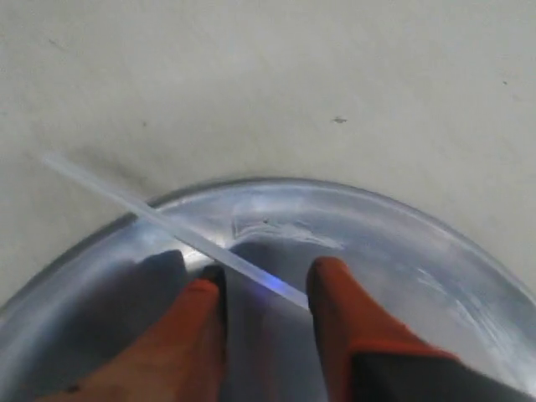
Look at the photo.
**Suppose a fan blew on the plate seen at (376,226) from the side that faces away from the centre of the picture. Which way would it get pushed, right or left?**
left

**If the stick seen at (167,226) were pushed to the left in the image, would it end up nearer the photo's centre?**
no

